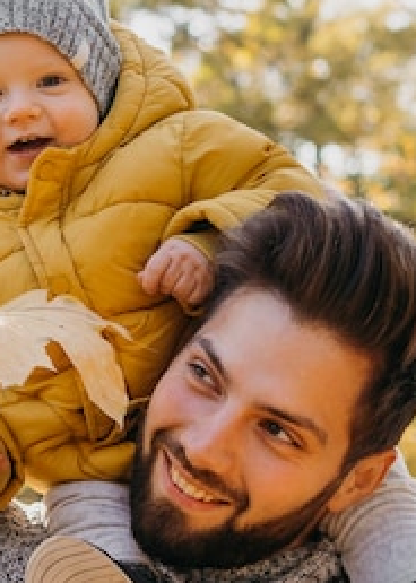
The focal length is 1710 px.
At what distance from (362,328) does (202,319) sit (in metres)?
0.22

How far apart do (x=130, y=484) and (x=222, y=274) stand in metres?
0.30

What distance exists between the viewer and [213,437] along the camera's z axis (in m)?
2.09

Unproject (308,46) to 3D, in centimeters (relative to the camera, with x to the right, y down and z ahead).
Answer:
(71, -173, 1217)

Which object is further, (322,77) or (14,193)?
(322,77)

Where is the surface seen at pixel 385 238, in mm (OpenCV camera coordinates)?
(225, -67, 2177)

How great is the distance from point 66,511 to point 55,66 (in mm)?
648

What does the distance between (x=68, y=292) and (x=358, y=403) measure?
17.0 inches

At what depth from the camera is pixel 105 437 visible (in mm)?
2307

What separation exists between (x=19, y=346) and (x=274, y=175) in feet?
1.60

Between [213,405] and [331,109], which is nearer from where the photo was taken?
[213,405]

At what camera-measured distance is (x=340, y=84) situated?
1184 cm

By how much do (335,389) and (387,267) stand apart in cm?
17

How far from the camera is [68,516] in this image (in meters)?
2.25

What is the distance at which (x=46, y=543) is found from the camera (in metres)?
1.97

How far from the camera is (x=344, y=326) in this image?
2.15 metres

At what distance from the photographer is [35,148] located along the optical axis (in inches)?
95.6

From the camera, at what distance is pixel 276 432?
2.13m

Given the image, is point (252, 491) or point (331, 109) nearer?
point (252, 491)

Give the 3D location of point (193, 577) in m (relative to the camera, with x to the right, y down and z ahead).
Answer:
(-0.02, 0.38, 2.26)

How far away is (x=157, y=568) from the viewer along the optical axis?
2214 millimetres
